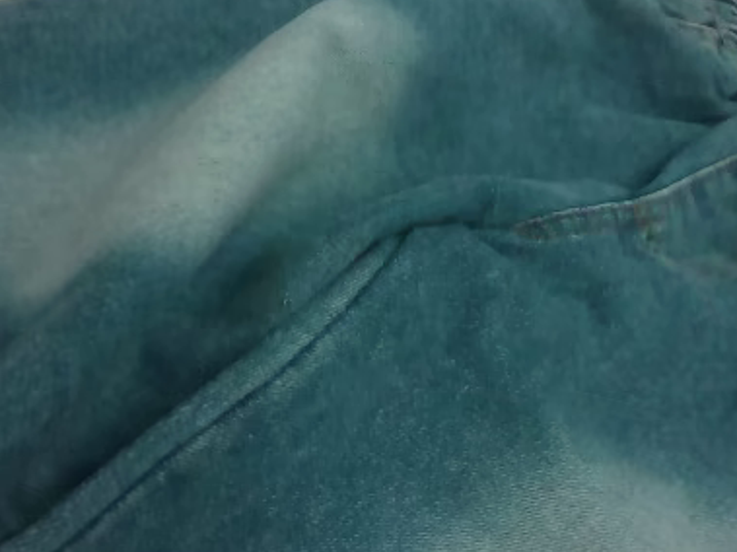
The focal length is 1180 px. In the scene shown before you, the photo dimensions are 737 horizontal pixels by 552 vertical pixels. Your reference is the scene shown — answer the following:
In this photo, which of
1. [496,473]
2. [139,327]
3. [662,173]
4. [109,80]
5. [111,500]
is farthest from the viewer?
[662,173]

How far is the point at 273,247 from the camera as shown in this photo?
12.90 inches

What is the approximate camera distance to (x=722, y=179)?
1.483ft

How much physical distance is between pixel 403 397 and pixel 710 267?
0.16m

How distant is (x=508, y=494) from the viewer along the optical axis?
12.01 inches

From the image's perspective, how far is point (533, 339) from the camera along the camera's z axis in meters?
0.34

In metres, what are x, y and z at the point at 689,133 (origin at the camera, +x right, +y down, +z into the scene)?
(0.125, -0.056, 0.473)

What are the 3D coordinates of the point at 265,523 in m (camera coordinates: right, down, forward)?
(-0.023, 0.056, 0.264)

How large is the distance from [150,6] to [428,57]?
0.09 meters

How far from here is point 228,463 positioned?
0.868 ft

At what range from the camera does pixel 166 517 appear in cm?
24.8

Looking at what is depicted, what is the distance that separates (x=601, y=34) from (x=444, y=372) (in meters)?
0.20

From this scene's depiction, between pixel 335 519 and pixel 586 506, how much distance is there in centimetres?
7.5

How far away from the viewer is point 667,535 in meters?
0.32

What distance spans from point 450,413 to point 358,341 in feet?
0.11

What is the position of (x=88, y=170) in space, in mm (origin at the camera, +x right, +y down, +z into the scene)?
(-79, -30, 331)

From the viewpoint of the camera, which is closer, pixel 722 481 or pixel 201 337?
pixel 201 337

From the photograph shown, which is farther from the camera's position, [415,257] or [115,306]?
[415,257]

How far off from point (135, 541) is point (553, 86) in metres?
0.27

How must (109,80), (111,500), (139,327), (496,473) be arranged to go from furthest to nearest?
(109,80), (496,473), (139,327), (111,500)

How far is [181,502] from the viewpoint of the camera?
0.828 ft

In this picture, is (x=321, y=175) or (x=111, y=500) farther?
(x=321, y=175)

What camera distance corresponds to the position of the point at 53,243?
305mm
